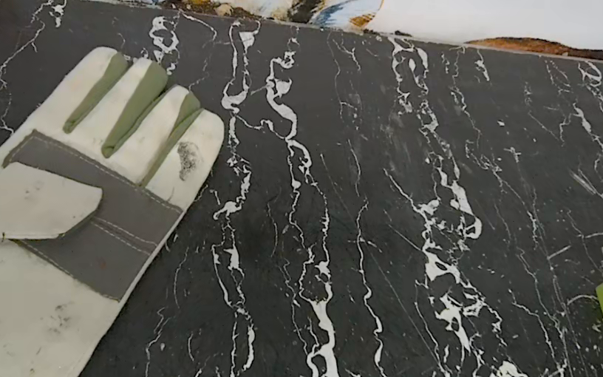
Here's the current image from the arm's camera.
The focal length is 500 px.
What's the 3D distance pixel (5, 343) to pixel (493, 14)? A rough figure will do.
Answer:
52 cm
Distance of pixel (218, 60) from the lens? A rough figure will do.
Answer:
44 cm
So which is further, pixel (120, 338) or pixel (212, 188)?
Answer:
pixel (212, 188)
